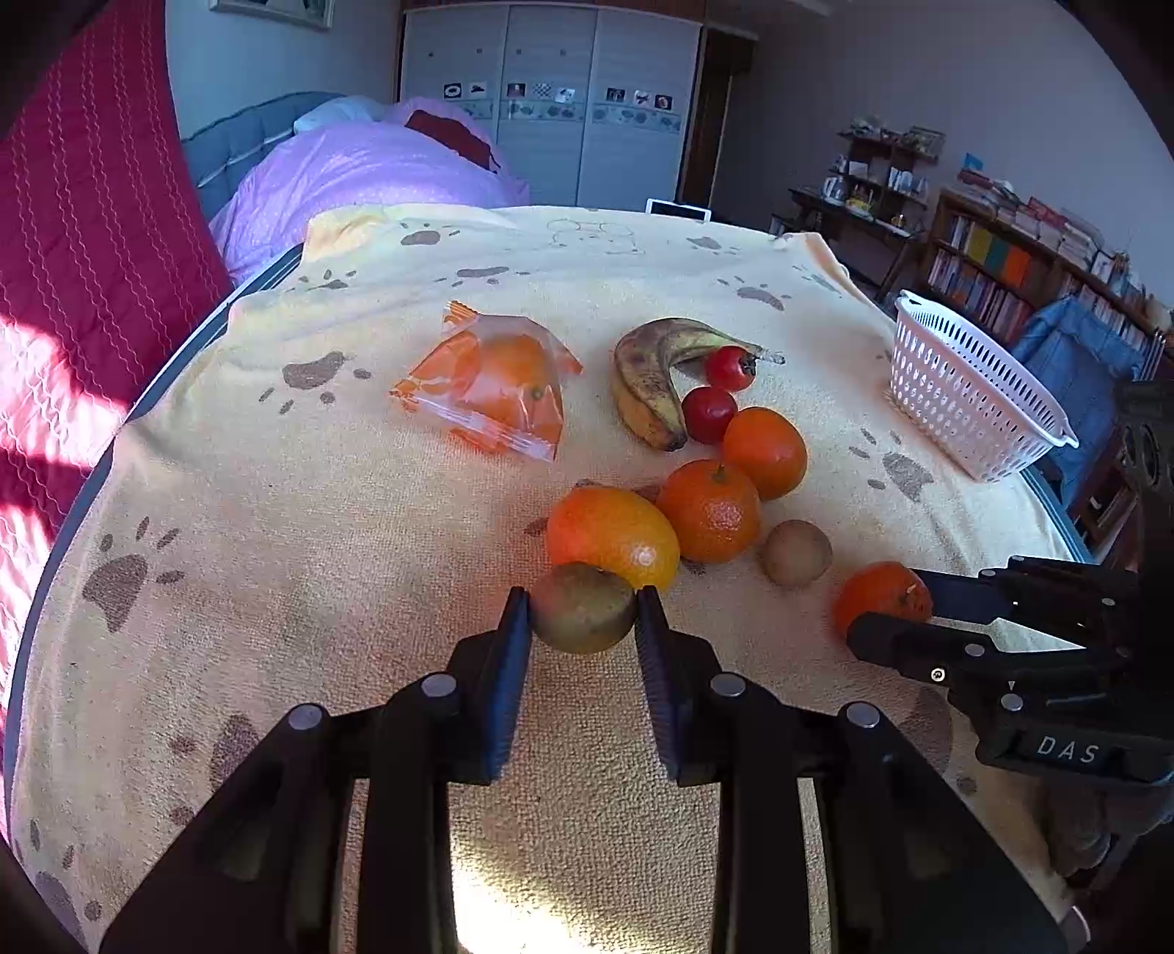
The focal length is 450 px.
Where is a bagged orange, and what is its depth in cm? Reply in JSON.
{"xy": [495, 376], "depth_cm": 17.3}
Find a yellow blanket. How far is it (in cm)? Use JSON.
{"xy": [283, 538], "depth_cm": 15.3}
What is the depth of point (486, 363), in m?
0.17
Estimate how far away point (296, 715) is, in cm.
6.3
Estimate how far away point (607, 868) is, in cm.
9.0
